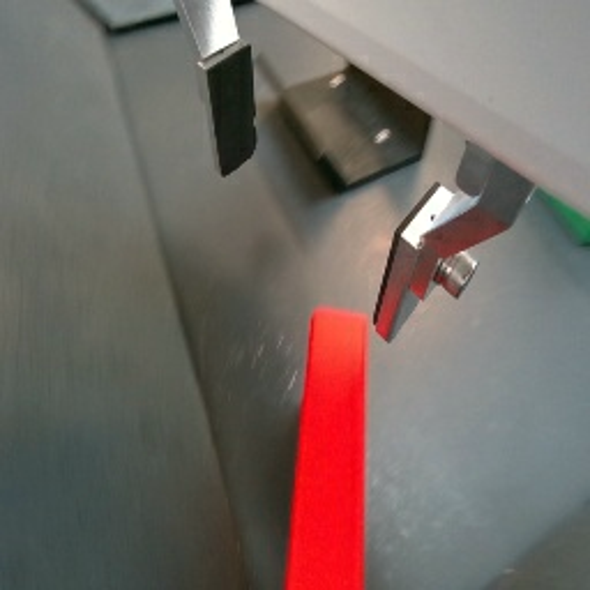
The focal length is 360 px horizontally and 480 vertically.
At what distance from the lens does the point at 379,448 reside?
7.60 inches

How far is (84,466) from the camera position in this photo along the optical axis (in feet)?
0.438

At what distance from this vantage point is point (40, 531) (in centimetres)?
11.4

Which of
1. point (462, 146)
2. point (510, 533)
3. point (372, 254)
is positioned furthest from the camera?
point (462, 146)

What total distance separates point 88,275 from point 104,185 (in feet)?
0.247

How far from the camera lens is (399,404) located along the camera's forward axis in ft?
0.671

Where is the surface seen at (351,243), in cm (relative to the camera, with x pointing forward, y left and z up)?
(26.3, -4.6, 2.8)

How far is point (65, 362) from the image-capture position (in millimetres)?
151

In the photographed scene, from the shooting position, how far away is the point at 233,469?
18.8 cm

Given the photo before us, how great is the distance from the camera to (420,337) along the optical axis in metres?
0.226

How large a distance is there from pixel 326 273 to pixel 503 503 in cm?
14.1

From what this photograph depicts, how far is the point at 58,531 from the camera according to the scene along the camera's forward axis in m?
0.117

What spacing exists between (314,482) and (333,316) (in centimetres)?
5.3

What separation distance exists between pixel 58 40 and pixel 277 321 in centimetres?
28.4

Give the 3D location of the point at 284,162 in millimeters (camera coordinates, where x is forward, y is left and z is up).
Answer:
(306, 3, 85)

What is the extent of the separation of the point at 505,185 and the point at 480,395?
0.482ft

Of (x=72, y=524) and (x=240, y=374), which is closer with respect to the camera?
(x=72, y=524)

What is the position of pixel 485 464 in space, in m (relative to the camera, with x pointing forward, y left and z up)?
(0.189, -0.104, -0.067)

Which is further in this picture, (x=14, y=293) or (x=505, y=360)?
(x=505, y=360)

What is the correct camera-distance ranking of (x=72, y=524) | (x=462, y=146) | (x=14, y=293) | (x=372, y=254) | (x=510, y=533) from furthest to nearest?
(x=462, y=146), (x=372, y=254), (x=510, y=533), (x=14, y=293), (x=72, y=524)

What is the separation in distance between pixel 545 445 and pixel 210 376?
18.8 centimetres

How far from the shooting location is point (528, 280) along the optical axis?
0.247 metres

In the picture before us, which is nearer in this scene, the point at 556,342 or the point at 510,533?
the point at 510,533
